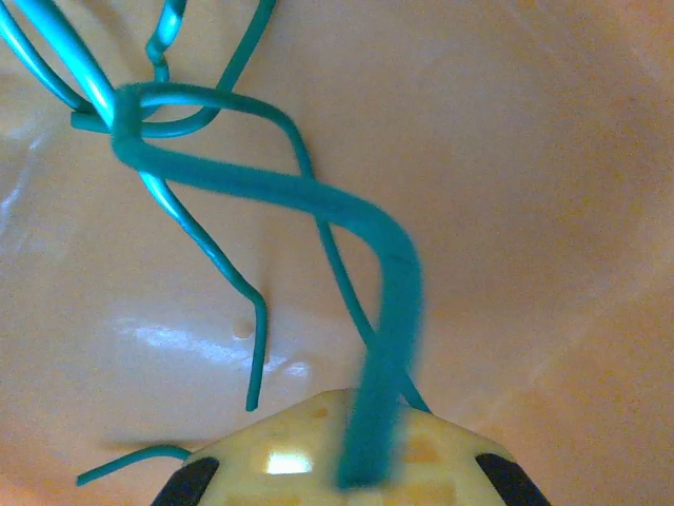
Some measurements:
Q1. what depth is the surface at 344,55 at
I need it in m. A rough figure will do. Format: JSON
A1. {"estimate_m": 0.09}

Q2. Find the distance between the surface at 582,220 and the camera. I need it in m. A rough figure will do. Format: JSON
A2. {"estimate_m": 0.10}

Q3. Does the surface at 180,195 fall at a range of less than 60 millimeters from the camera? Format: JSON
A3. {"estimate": false}

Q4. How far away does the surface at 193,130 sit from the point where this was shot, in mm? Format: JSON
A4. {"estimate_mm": 93}

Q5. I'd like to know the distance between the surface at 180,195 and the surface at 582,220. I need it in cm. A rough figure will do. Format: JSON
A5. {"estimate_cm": 10}

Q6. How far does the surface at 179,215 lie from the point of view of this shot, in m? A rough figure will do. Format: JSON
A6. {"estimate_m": 0.10}

